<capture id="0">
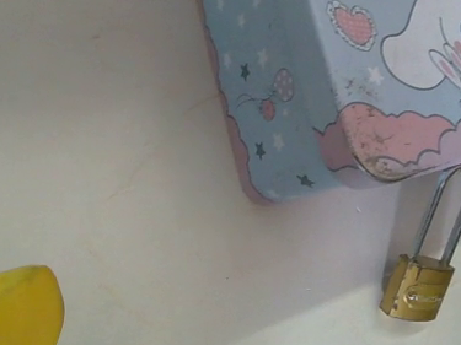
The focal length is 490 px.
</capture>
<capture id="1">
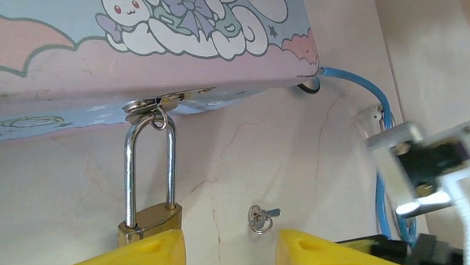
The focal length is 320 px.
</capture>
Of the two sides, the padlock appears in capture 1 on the left.
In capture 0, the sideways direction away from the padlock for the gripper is left.
